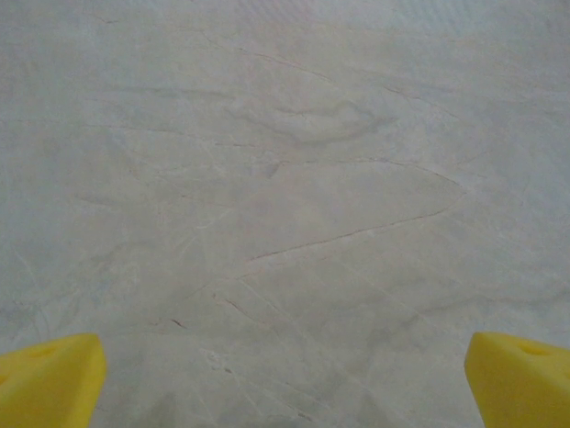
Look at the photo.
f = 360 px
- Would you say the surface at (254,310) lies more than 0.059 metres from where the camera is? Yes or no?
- yes
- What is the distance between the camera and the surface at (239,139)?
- 0.201 metres
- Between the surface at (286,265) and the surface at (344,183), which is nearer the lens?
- the surface at (286,265)
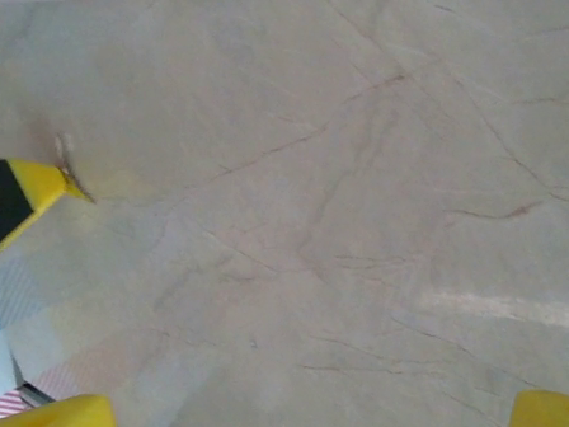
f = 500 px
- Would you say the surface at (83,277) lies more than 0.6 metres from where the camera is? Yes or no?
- no
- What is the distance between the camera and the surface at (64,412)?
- 0.084 metres
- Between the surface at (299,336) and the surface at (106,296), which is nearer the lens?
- the surface at (299,336)
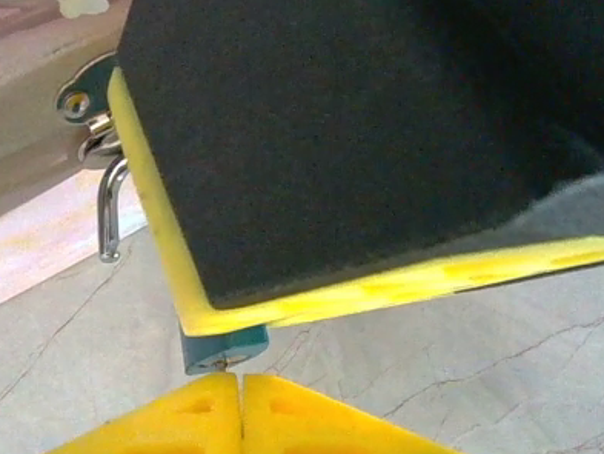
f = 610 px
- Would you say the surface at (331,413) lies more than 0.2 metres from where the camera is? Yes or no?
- no
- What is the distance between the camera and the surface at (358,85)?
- 0.041 metres
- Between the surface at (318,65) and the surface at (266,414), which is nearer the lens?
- the surface at (318,65)
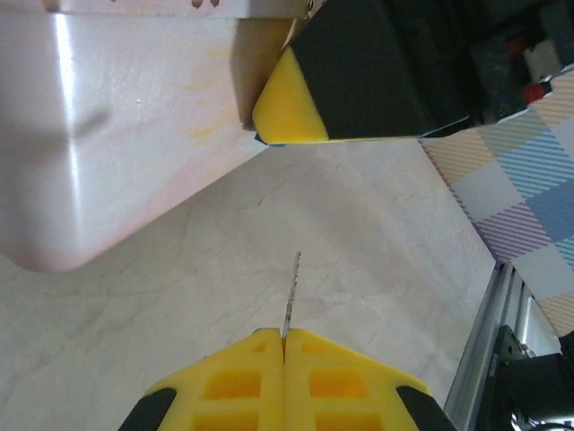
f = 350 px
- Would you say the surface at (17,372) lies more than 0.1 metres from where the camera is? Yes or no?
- yes
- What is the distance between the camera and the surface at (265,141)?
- 0.144 metres
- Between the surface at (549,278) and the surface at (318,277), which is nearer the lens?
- the surface at (318,277)
